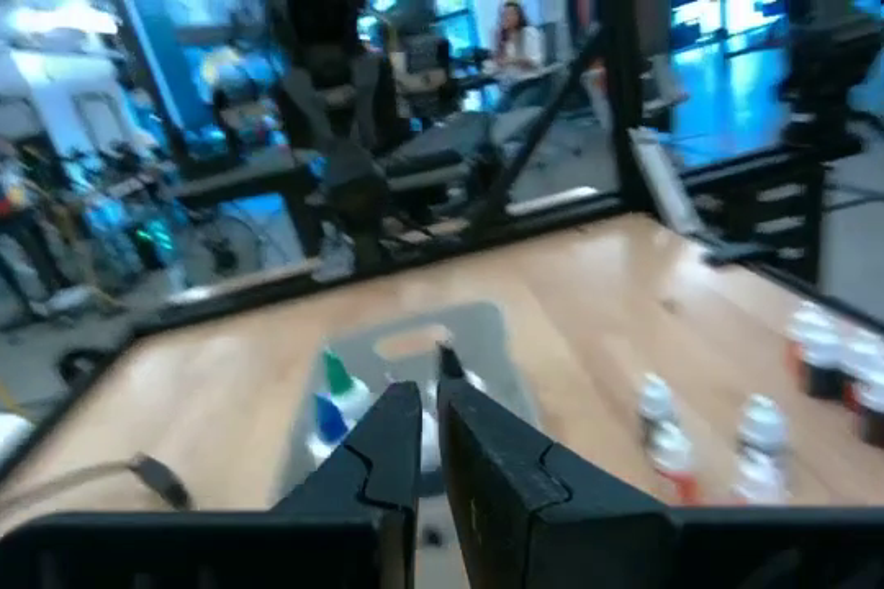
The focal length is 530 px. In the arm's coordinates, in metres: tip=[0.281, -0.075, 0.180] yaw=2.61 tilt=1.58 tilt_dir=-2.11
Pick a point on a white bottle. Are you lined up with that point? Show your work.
White bottle: at (760, 490)
Where the gripper would land, going straight down: below the picture
Gap right in the picture ≈ 0.134 m
Gap up in the picture ≈ 0.101 m
Picture right, in the arm's axes = (cos(yaw), sin(yaw)) = (cos(2.61), sin(2.61)) = (-0.862, 0.507)
Picture up, in the arm's axes = (-sin(yaw), cos(yaw)) = (-0.507, -0.862)
Move = gap right × picture right + gap up × picture up = 0.134 × (-0.862, 0.507) + 0.101 × (-0.507, -0.862) = (-0.167, -0.019) m
Goal = tip + move = (0.281, -0.075) + (-0.167, -0.019) = (0.114, -0.094) m
Length of the move = √((-0.167)² + (-0.019)²) = 0.168 m
Lined up (within 0.02 m)? 0.168 ≥ 0.02, so no
